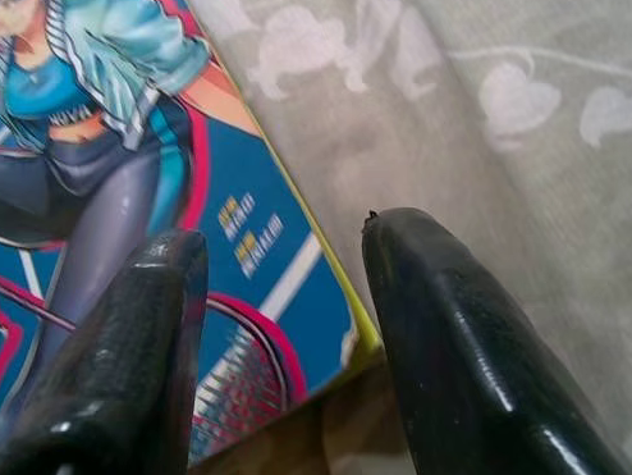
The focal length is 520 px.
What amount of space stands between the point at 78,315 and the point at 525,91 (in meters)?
0.123

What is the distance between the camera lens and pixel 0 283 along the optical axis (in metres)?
0.132

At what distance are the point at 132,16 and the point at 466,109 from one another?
4.09 inches

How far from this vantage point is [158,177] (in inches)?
5.17

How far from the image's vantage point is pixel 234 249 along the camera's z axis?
0.120m

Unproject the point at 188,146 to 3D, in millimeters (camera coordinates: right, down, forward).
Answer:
(-34, -24, 132)

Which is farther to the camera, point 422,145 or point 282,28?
point 282,28

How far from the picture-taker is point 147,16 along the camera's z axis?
15.1 cm

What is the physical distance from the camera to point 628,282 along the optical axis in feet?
0.352

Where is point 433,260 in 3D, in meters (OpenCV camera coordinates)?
(0.019, 0.004, 0.085)

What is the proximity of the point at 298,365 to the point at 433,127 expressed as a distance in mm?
65

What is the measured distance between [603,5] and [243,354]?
12.1 cm

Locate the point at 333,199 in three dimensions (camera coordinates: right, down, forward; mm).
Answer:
(4, -9, 125)

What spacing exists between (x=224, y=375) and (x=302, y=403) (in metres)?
0.018

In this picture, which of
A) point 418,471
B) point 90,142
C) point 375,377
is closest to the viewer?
point 418,471

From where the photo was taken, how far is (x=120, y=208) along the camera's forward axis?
131mm

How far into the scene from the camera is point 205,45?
142 mm

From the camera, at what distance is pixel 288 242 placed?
0.118 m

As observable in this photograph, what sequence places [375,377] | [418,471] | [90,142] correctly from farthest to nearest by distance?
1. [90,142]
2. [375,377]
3. [418,471]

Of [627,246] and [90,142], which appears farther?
[90,142]

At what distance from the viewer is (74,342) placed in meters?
0.064

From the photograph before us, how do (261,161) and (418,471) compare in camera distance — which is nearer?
(418,471)

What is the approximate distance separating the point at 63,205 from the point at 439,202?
9.9 cm
